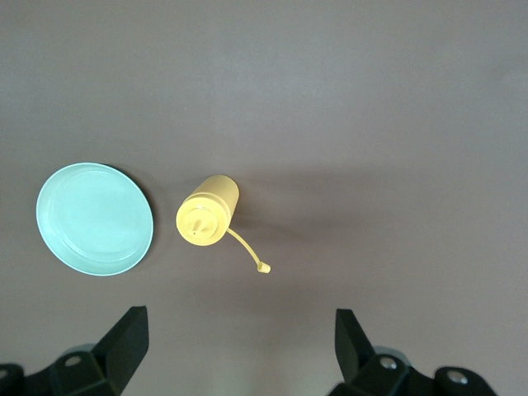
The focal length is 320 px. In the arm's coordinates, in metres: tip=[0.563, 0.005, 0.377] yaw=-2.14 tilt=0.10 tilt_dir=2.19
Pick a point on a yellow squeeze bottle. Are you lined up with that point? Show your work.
Yellow squeeze bottle: pixel (204, 214)
Going straight down, the gripper lands at: (265, 187)
Error right in the picture ≈ -0.067 m
Error up in the picture ≈ -0.003 m
Picture right, in the arm's axes = (cos(yaw), sin(yaw)) = (cos(-2.14), sin(-2.14)) = (-0.539, -0.842)
Picture up, in the arm's axes = (-sin(yaw), cos(yaw)) = (0.842, -0.539)
Move = error right × picture right + error up × picture up = -0.067 × (-0.539, -0.842) + (-0.003) × (0.842, -0.539) = (0.034, 0.058) m
Goal = tip + move = (0.563, 0.005) + (0.034, 0.058) = (0.597, 0.063) m
Distance to move = √(0.034² + 0.058²) = 0.067 m
Lined up (within 0.02 m)? 0.067 ≥ 0.02, so no
